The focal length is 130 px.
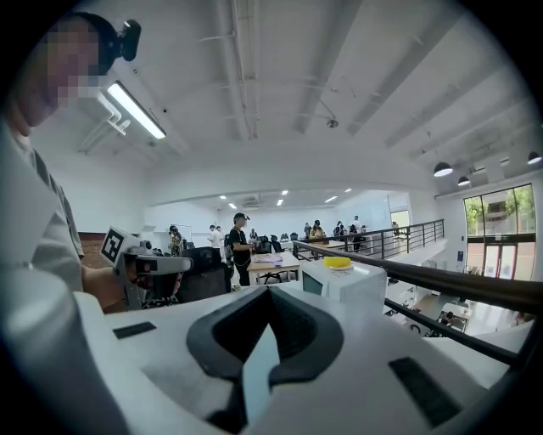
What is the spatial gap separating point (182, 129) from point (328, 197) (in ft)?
17.215

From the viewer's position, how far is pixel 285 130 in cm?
256.3

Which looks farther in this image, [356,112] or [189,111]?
[356,112]

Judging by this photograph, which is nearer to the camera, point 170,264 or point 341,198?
point 170,264

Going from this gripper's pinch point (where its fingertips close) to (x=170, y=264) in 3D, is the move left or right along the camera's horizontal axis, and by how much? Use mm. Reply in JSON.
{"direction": "left", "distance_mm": 167}

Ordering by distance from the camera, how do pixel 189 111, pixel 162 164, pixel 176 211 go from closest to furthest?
pixel 189 111 → pixel 162 164 → pixel 176 211

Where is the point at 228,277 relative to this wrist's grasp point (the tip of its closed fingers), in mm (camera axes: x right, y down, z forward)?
(-369, 448, 921)

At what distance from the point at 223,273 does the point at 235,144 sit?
2679 millimetres

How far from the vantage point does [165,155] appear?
2.383 meters

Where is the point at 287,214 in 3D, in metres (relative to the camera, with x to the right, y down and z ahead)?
(0.626, -0.212, 5.239)

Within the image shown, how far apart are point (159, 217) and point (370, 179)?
5.684 m

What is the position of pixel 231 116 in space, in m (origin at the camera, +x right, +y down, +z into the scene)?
(-0.605, -1.526, 1.554)

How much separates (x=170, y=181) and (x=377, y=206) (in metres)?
7.152

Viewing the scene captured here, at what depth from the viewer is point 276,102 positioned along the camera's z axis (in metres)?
1.846

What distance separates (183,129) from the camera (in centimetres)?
192.0

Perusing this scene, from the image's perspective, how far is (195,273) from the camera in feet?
2.596

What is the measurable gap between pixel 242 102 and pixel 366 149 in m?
3.386

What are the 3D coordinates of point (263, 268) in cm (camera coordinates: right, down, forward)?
(-11.5, 65.2, 166.5)

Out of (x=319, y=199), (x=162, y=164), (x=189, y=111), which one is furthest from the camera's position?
(x=319, y=199)

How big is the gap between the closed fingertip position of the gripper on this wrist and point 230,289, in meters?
1.100

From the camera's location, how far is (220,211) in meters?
5.167

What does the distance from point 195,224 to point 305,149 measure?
4.625 meters

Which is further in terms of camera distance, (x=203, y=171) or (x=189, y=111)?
(x=203, y=171)

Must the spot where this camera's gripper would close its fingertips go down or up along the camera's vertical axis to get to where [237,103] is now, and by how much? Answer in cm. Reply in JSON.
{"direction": "up", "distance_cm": 188.9}

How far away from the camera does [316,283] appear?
59.4 cm

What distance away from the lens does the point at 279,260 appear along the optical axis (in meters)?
2.067

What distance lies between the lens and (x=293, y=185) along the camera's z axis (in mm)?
2575
